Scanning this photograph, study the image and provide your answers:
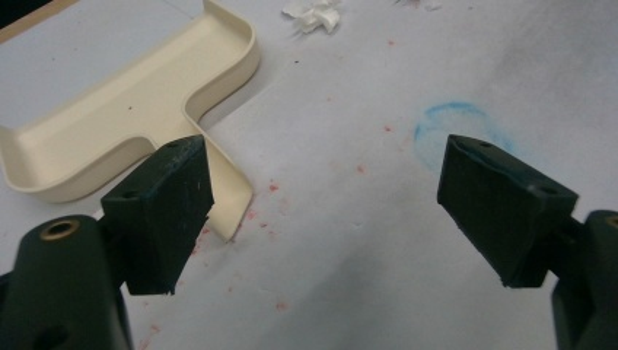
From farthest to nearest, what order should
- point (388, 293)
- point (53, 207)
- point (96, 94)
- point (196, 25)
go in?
point (196, 25) → point (96, 94) → point (53, 207) → point (388, 293)

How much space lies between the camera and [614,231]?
2.53 inches

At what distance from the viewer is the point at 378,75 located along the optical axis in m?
0.19

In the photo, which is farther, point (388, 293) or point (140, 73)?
point (140, 73)

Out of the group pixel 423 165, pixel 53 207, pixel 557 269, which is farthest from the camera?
pixel 53 207

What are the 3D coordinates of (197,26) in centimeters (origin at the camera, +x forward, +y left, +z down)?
(25.5, 8.9, -12.0)

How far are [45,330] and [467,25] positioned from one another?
0.24 metres

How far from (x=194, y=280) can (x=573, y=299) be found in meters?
0.14

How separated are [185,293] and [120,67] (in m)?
0.20

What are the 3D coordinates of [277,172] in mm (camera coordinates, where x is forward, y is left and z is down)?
(169, 16, -1)

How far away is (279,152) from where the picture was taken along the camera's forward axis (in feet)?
0.58

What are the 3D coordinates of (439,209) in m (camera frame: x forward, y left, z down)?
(0.142, -0.060, 0.016)

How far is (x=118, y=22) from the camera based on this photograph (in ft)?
0.95

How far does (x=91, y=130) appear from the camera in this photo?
21.2 centimetres

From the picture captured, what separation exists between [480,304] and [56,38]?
391mm

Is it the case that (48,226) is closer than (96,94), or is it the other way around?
(48,226)

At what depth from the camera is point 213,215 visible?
16.2 cm

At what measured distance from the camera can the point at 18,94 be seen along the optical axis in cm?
25.5

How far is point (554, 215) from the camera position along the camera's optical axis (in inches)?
2.64

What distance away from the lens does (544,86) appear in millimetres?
166

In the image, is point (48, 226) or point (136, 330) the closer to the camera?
point (48, 226)

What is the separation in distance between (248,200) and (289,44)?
0.12 metres

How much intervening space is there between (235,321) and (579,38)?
0.24 m
